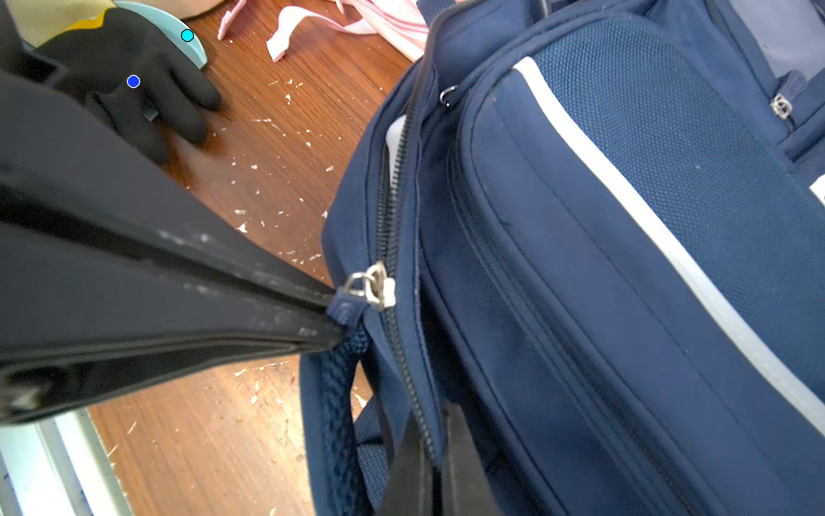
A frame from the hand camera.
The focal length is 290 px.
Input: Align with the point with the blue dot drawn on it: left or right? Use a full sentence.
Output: Horizontally, the point with the blue dot drawn on it is offset from the gripper to the left.
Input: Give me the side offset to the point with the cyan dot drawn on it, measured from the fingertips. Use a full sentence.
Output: Seen from the wrist camera, the point with the cyan dot drawn on it is offset from the fingertips by 8.4 in to the left.
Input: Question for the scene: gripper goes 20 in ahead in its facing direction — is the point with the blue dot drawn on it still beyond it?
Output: no
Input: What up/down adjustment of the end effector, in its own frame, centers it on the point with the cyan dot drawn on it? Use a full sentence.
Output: The gripper-frame vertical offset from the gripper line to the point with the cyan dot drawn on it comes out to 5.4 in up.
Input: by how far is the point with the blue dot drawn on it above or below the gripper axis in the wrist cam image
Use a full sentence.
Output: The TCP, moving up or down in the tool frame to center on the point with the blue dot drawn on it, needs to go 4.0 in up.
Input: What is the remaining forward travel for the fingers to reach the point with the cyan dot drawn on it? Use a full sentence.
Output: Moving straight along its axis, the tool tip reaches the level of the point with the cyan dot drawn on it after 10.5 in.
